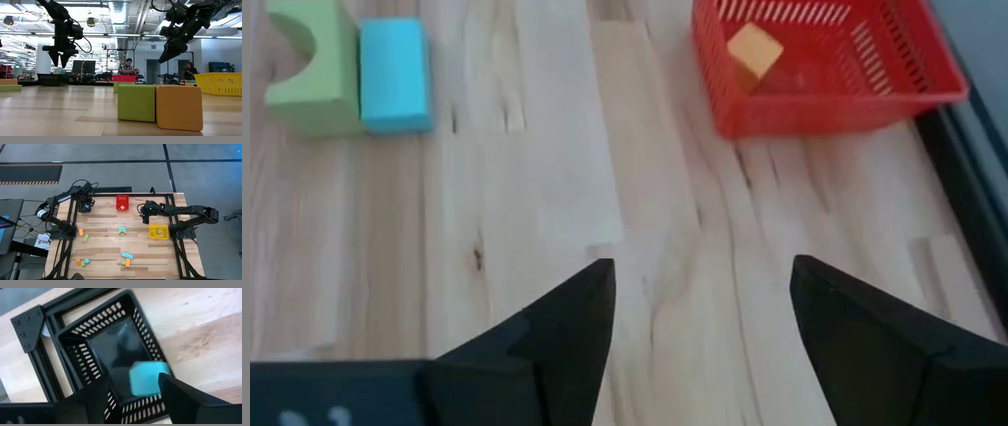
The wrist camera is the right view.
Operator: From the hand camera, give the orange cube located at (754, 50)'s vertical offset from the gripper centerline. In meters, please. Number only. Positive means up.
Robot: +0.054
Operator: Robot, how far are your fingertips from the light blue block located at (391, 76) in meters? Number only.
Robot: 0.197
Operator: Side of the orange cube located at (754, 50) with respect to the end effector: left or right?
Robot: right
